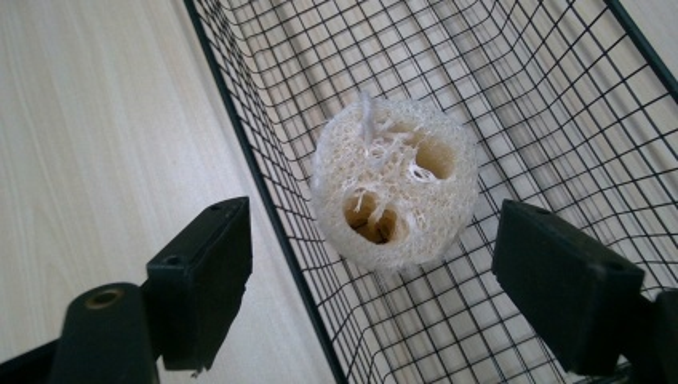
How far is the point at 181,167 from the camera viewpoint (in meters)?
0.22

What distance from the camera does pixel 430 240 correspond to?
0.399 feet

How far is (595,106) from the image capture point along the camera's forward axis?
0.19 m

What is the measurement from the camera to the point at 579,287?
68mm

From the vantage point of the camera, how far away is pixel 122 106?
0.24 metres

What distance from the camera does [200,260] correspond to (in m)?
0.07

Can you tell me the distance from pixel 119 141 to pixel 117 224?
57 millimetres

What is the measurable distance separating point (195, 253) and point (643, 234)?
0.22 meters

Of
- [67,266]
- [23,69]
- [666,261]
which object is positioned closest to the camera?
[666,261]

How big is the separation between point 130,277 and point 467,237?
0.674 ft

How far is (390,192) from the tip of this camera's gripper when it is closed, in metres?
0.01

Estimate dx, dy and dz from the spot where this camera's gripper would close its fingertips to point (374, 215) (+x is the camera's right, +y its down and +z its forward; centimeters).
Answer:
(0.4, 0.2, 1.2)

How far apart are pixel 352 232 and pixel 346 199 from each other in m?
0.01

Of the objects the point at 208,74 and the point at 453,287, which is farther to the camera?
the point at 208,74

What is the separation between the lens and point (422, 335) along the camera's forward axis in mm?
187

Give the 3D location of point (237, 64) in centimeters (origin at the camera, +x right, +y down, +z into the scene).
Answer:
(-6.7, -8.4, 22.9)

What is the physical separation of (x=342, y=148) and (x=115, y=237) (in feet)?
0.60

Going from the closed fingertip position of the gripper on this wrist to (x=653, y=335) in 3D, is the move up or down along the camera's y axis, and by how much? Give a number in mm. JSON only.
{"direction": "down", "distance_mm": 18}

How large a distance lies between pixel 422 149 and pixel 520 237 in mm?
47

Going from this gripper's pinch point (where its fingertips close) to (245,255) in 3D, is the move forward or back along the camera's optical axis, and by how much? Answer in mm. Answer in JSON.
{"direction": "back", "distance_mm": 19}

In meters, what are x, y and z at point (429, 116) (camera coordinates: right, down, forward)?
(0.031, -0.026, 0.119)

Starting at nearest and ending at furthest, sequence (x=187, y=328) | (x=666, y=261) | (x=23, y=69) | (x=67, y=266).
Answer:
1. (x=187, y=328)
2. (x=666, y=261)
3. (x=67, y=266)
4. (x=23, y=69)

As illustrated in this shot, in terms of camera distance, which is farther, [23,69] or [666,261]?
[23,69]

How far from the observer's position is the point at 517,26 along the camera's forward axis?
8.11 inches

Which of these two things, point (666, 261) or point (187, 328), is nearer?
point (187, 328)

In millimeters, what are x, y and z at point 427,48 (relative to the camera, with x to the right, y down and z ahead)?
(54, -87, 210)

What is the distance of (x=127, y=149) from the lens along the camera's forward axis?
23.2cm
